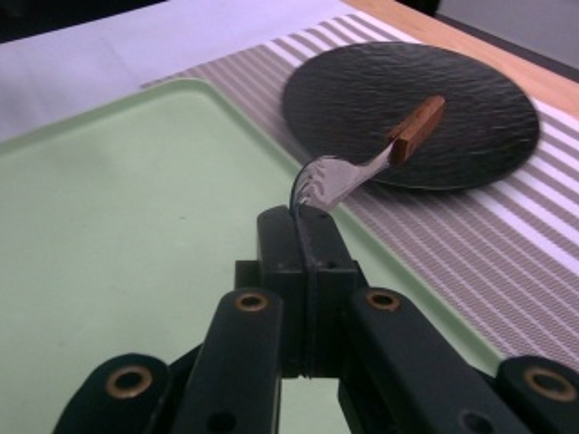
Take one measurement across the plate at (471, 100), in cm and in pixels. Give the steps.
Real size: about 20.9 cm
Opposite edges: (280, 108), (538, 124)
Apparent size = sqrt((538 - 280)^2 + (124 - 108)^2) = 258 px
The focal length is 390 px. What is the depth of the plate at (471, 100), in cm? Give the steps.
Distance = focal length * real size / apparent size = 390 * 20.9 / 258 = 31.6 cm
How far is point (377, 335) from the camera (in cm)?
6.4
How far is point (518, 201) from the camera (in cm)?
28.2
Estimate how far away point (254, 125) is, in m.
0.332
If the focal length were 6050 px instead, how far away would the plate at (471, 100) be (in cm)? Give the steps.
Distance = focal length * real size / apparent size = 6050 * 20.9 / 258 = 490.1 cm
